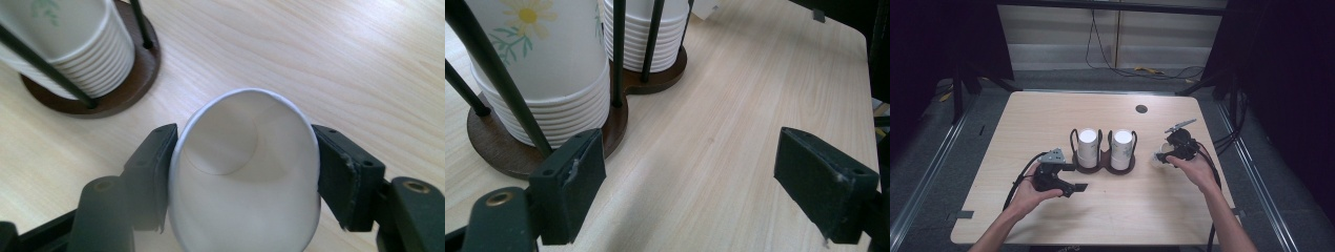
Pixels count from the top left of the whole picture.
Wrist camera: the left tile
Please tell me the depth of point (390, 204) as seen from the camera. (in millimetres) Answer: 61
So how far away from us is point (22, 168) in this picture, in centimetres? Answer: 16.6
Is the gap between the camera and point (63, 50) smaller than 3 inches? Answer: no
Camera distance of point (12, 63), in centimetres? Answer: 12.5
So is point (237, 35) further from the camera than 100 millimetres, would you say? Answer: yes
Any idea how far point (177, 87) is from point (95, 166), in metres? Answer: 0.087
